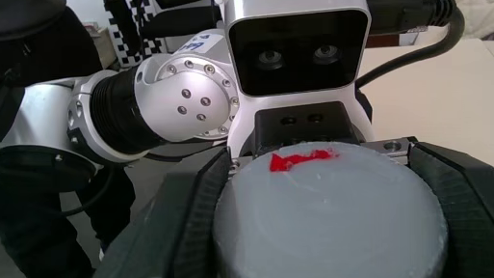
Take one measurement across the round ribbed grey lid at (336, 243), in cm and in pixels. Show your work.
Real size: about 4.3 cm
Edge pixels: (216, 243), (446, 243)
Apparent size = 446 - 216 = 230 px
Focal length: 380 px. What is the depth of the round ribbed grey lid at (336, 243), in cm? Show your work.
Depth = focal length * real size / apparent size = 380 * 4.3 / 230 = 7.1 cm
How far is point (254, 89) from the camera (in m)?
0.14
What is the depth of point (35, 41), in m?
0.79
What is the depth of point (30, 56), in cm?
78.5
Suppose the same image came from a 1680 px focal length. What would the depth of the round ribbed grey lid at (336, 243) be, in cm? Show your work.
Depth = focal length * real size / apparent size = 1680 * 4.3 / 230 = 31.4 cm
